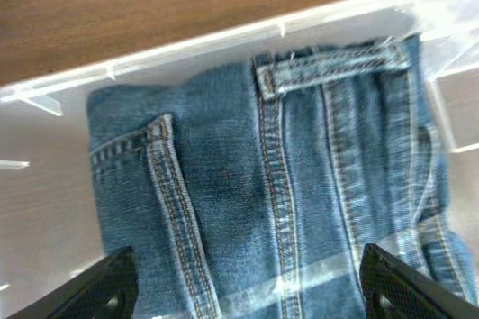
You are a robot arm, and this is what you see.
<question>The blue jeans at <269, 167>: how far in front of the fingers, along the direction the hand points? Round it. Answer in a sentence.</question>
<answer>The fingertips would draw level with the blue jeans at <269, 167> after a forward move of 6 centimetres.</answer>
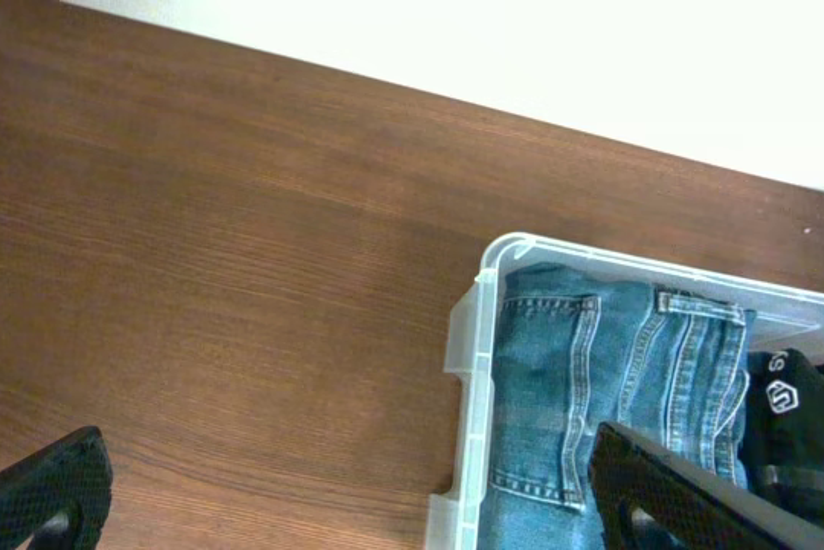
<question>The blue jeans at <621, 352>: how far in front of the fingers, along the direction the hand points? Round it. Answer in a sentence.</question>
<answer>The fingertips would draw level with the blue jeans at <621, 352> after a forward move of 22 centimetres.</answer>
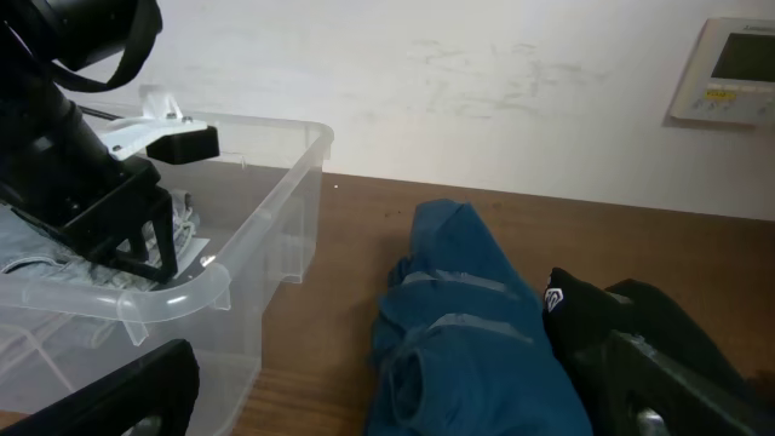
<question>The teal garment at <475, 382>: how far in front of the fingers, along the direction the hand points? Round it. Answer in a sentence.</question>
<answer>The fingertips would draw level with the teal garment at <475, 382> after a forward move of 7 centimetres.</answer>
